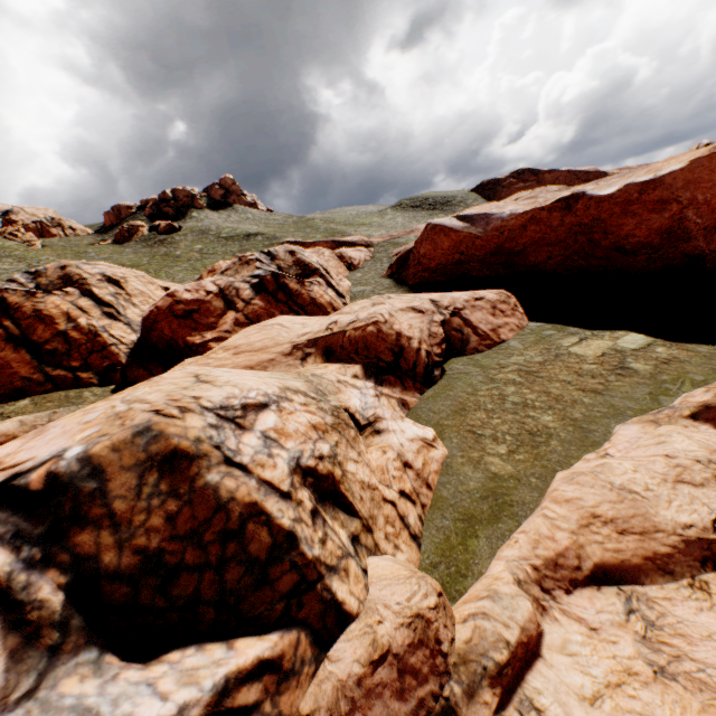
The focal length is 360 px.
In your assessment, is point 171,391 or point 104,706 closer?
point 104,706

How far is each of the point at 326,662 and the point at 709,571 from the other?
341 inches

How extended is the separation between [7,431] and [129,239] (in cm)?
5926

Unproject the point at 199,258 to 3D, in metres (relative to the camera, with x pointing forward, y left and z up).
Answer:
(52.06, 23.02, 14.40)

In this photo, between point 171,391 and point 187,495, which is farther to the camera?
point 171,391

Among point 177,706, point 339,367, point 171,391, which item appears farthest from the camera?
point 339,367

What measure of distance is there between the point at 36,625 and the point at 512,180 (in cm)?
8163

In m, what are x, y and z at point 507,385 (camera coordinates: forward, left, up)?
(17.95, -7.49, -1.37)

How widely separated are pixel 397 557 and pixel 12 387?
2496 cm

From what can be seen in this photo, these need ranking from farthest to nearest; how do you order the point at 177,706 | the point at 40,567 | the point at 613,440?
the point at 613,440 → the point at 40,567 → the point at 177,706

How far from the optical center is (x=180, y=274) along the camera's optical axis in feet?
145

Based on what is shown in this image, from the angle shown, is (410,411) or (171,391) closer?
(171,391)

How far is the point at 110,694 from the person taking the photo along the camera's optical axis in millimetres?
5020

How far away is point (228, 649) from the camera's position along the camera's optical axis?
5812 millimetres

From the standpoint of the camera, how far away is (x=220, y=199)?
77500 mm

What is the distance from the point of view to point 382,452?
1253 centimetres

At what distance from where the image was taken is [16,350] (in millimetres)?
22188

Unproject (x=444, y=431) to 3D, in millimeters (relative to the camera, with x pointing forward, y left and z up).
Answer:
(15172, -3674, -3105)

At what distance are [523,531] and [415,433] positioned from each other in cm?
574

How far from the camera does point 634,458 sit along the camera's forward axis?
36.0ft

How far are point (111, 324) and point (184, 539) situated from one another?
77.2 feet

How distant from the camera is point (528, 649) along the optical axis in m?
7.08

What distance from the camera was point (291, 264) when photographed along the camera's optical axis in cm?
2973
